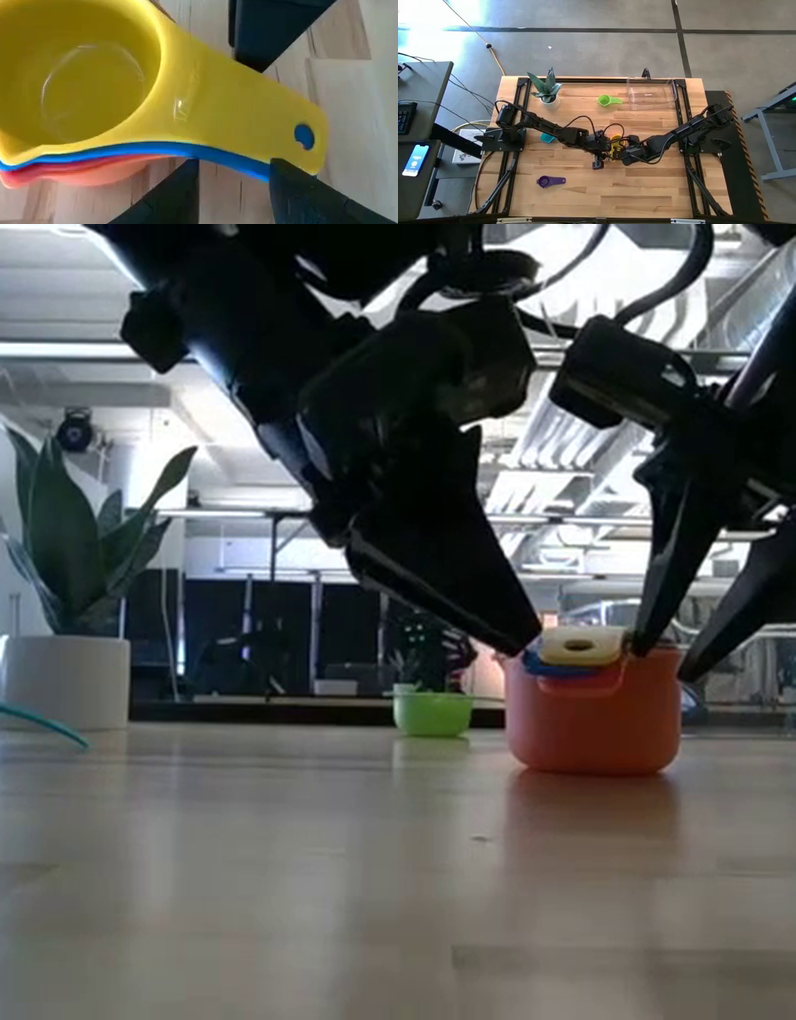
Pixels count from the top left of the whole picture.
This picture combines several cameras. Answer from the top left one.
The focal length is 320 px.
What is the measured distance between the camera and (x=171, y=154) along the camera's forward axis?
10.3cm

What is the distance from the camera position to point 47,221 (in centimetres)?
14.9

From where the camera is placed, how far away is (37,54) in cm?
13.3

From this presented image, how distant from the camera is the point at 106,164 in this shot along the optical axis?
0.106 m

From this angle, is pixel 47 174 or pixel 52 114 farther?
pixel 52 114

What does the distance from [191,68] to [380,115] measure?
5.06 inches

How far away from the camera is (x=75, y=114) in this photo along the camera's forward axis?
0.132m

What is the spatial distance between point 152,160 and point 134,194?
18 mm

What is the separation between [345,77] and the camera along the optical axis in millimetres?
188

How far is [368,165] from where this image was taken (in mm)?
168

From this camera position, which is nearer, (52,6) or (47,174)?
(47,174)

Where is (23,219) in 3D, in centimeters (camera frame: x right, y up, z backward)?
(-8.2, -5.0, -14.9)

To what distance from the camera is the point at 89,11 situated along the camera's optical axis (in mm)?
131

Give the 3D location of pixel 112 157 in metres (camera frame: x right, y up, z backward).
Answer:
(-0.027, -0.014, -0.102)

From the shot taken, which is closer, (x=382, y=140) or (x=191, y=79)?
(x=191, y=79)

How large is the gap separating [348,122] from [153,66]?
117mm

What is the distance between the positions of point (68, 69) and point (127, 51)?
0.027 m
